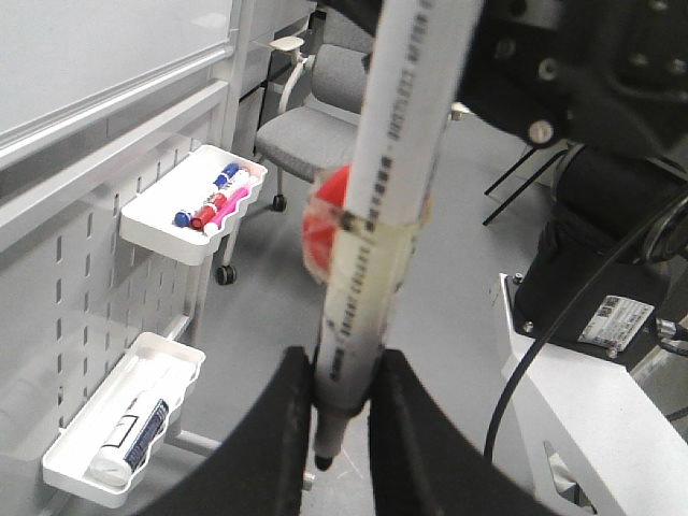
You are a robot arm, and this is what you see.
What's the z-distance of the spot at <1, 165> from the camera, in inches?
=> 12.0 inches.
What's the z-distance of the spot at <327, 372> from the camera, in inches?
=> 4.2 inches.
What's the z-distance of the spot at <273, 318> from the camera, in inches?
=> 58.6 inches.
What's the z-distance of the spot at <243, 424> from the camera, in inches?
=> 3.2 inches.
